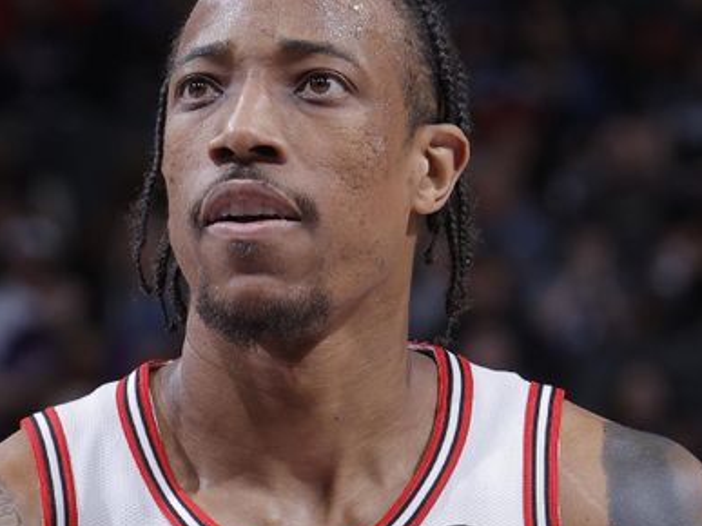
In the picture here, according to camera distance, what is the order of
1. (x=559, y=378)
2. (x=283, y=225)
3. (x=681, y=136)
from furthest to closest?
(x=681, y=136) > (x=559, y=378) > (x=283, y=225)

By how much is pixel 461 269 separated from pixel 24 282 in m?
6.34

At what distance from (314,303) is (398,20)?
1.43ft

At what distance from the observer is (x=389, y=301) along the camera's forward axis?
10.3 ft

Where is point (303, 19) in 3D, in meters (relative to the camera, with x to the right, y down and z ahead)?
(-0.06, -0.32, 3.07)

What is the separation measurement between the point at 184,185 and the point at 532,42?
7.91 metres

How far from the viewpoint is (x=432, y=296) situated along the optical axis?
9.13 m

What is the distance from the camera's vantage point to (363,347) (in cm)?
313

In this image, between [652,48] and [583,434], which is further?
[652,48]

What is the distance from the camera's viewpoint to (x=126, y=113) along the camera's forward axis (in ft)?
37.3

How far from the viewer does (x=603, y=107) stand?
10.8 metres

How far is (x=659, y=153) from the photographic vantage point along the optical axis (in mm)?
10174

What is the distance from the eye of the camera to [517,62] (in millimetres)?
10862

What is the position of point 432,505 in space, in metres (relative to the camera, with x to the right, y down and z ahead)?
(0.11, 0.31, 3.06)

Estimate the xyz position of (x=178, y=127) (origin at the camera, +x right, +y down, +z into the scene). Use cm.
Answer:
(-22, -18, 307)

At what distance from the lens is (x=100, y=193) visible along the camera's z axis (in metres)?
10.8

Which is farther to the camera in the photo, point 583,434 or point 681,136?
point 681,136

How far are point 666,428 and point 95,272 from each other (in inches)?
107

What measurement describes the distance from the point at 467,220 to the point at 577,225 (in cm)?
642

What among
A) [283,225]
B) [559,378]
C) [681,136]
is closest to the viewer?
[283,225]

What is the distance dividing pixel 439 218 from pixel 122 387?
54cm

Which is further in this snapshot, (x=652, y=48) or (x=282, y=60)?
(x=652, y=48)

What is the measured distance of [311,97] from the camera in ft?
9.97
